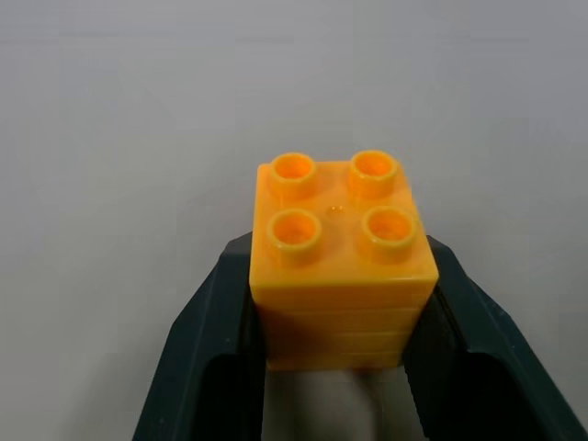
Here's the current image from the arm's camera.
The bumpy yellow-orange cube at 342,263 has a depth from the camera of 0.063 metres.
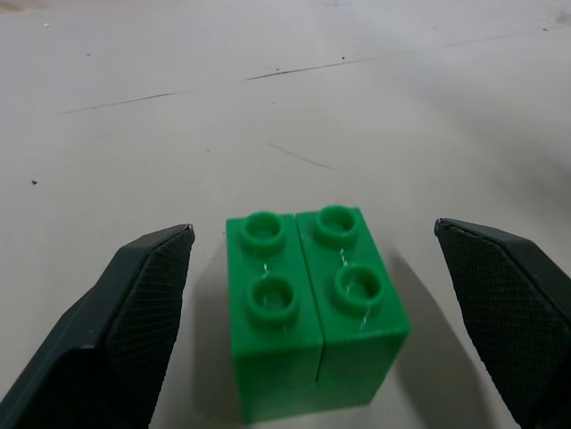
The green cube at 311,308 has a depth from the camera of 0.073 metres.
